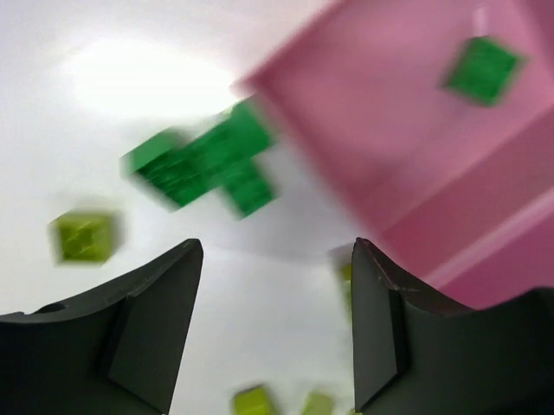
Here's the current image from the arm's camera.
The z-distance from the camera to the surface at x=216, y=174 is 22.6 centimetres.
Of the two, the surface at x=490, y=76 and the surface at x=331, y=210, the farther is the surface at x=331, y=210.
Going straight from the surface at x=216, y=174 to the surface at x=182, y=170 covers 2.2 centimetres.
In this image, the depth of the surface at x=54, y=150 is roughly 22.7 centimetres.
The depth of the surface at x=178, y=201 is 23.3 centimetres.
